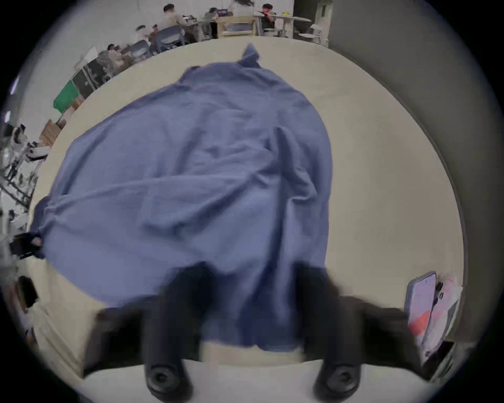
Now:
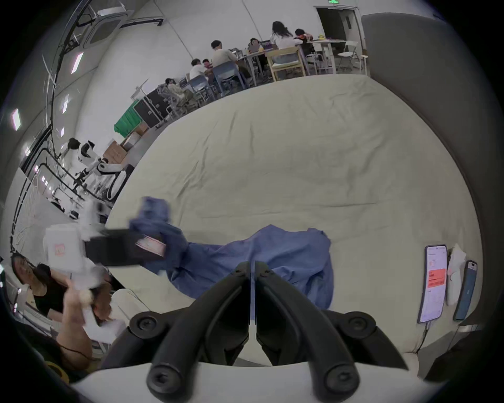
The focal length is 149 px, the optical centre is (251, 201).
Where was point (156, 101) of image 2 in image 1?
[94, 71]
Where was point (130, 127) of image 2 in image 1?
[68, 101]
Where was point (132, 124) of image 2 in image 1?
[70, 98]
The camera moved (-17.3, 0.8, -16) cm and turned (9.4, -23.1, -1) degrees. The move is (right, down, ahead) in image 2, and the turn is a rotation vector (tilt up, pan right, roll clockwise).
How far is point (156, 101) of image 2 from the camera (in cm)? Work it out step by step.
In image 1: (94, 71)
Lens distortion: too large to triangulate
Depth ~ 371.0 cm
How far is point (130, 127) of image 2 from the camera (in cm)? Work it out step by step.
In image 1: (68, 101)
Lens distortion: too large to triangulate
Depth ~ 590.0 cm
